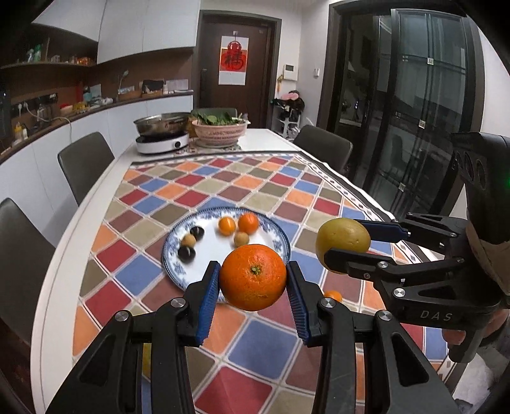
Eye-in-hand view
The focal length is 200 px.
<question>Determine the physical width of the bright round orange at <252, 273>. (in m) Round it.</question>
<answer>0.04 meters</answer>
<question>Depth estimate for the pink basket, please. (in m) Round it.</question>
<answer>0.73 meters</answer>
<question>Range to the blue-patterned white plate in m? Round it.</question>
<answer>0.34 meters</answer>
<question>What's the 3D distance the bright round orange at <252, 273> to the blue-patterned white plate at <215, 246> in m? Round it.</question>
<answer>0.25 meters</answer>
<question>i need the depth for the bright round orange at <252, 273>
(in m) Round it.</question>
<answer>0.10 meters</answer>
